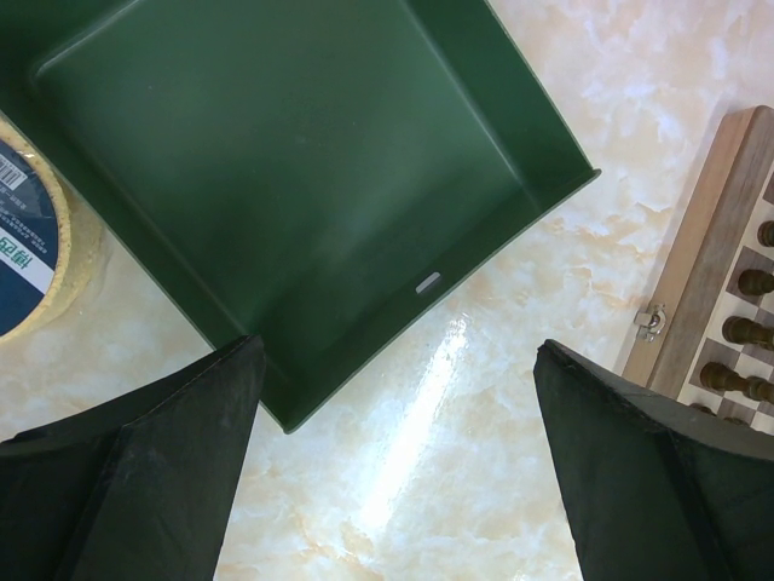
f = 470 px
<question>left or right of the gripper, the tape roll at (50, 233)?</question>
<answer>left</answer>
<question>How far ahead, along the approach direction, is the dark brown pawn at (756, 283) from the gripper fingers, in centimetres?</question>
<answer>10.7 centimetres</answer>
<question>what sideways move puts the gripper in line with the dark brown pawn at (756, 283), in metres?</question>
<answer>right 0.219 metres</answer>
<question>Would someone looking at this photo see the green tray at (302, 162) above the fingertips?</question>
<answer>yes</answer>
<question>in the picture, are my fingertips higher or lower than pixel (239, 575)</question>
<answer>higher</answer>
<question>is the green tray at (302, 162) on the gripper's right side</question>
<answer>no</answer>
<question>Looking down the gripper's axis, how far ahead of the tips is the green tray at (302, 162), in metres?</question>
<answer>0.128 metres</answer>
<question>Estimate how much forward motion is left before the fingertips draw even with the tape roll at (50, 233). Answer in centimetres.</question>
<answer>5.7 centimetres</answer>
